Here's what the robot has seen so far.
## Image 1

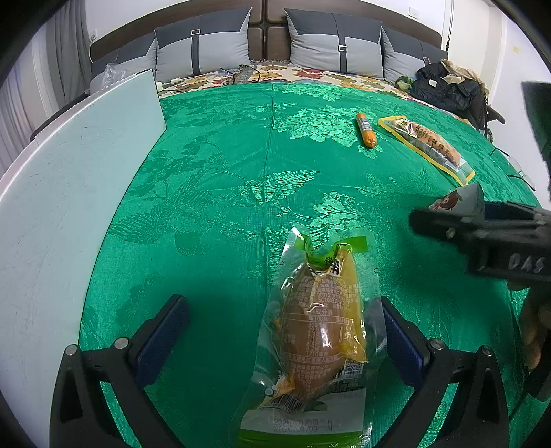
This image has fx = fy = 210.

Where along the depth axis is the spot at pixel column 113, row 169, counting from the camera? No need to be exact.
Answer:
15 centimeters.
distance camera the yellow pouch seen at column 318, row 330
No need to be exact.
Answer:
8 centimeters.
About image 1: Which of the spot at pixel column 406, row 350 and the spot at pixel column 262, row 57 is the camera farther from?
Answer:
The spot at pixel column 262, row 57.
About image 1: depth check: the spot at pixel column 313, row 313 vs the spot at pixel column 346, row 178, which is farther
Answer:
The spot at pixel column 346, row 178.
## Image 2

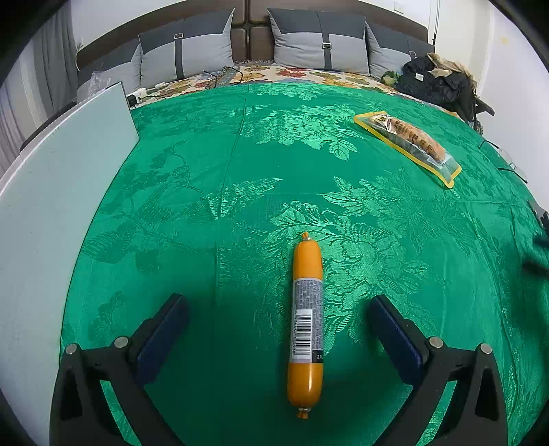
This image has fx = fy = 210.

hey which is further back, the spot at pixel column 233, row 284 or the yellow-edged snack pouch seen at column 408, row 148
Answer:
The yellow-edged snack pouch seen at column 408, row 148.
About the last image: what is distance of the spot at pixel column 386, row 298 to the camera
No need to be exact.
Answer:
10 centimeters.
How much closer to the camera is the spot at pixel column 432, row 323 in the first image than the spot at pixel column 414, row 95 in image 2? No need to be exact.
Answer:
62 centimeters.
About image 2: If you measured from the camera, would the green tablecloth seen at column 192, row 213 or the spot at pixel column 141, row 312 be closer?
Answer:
The spot at pixel column 141, row 312.
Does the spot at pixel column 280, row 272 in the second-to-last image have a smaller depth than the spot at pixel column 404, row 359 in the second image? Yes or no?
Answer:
No.
